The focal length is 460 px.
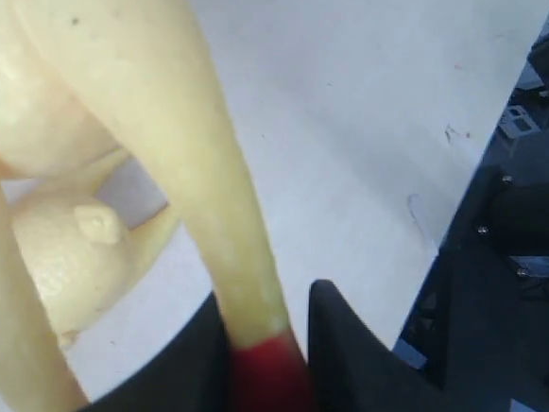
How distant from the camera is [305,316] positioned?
0.315ft

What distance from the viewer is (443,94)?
0.522 metres

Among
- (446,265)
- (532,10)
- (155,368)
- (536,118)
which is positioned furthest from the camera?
(536,118)

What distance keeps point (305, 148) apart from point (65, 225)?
9.02 inches

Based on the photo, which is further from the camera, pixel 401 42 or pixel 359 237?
pixel 401 42

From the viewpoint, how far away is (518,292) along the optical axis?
517 mm

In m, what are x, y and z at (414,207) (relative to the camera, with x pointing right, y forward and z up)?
(0.143, 0.478, -0.001)

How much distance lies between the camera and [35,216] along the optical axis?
260 millimetres

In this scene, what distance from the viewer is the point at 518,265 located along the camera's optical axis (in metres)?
0.495

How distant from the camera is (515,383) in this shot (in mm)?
505

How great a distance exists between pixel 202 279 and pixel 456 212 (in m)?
0.292

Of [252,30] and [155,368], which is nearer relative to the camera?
[155,368]

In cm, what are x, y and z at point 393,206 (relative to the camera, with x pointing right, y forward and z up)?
(11.9, 46.6, 0.0)

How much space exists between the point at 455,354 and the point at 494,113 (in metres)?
0.283

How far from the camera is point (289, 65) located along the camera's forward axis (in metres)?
0.428

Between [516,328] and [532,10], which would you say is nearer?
[516,328]

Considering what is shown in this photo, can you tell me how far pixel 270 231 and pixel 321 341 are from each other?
0.311 m

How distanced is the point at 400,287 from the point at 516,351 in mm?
167

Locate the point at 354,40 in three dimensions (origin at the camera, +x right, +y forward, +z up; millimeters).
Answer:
(82, 471, 169)

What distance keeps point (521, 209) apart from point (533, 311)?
0.144 meters

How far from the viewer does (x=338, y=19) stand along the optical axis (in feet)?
1.524

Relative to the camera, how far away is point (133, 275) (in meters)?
0.316

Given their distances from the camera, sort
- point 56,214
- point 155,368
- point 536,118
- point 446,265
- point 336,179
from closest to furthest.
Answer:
point 155,368
point 56,214
point 336,179
point 446,265
point 536,118
